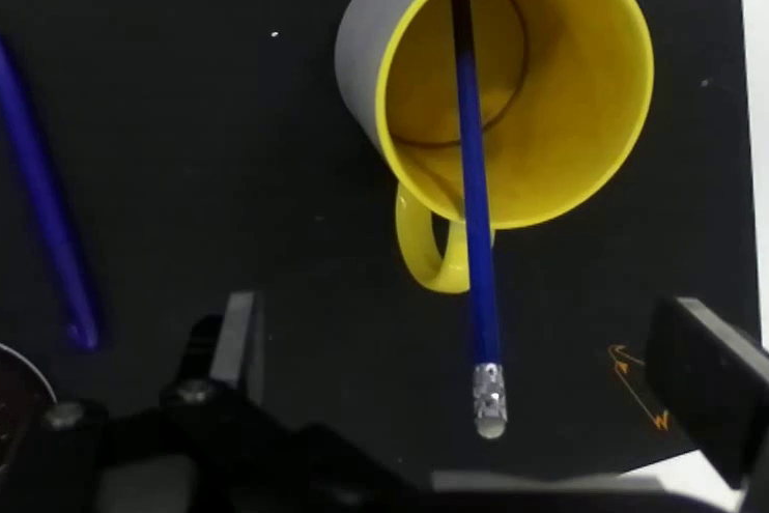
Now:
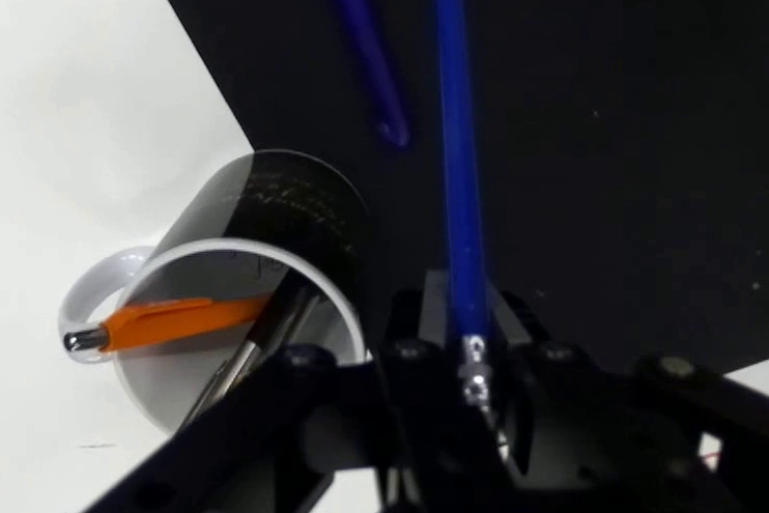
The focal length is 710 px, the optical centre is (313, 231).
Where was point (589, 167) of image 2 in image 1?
[261, 381]
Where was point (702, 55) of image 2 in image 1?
[358, 304]
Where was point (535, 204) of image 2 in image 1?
hidden
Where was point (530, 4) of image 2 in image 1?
[216, 244]
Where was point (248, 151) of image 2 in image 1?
out of view
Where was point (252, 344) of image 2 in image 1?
out of view
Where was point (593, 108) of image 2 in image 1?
[267, 334]
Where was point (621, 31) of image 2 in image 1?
[293, 276]
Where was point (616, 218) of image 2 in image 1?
[283, 425]
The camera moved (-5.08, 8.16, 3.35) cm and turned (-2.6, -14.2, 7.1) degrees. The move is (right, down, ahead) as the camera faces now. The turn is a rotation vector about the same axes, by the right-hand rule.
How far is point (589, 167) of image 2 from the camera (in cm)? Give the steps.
Match in image 1: (261, 381)
Lens distortion: small
With the camera's turn undone = (261, 381) rotated by (2.6, 14.2, -7.1) degrees = (455, 344)
Parallax in y = 344 - 167 = 177 px
Pixels from centre = 344 - 231 = 113 px
Depth = (focal length * move down - pixels from centre * move ahead) / parallax = (710 * 8.16 - 113 * 3.35) / 177 = (5793.6 - 378.55) / 177 = 5415.05 / 177 = 30.6 cm
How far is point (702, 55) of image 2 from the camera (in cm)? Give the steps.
Match in image 1: (358, 304)
Lens distortion: small
With the camera's turn undone = (358, 304) rotated by (2.6, 14.2, -7.1) degrees = (548, 257)
Parallax in y = 257 - 55 = 202 px
Pixels from centre = 257 - 231 = 26 px
Depth = (focal length * move down - pixels from centre * move ahead) / parallax = (710 * 8.16 - 26 * 3.35) / 202 = (5793.6 - 87.1) / 202 = 5706.5 / 202 = 28.2 cm
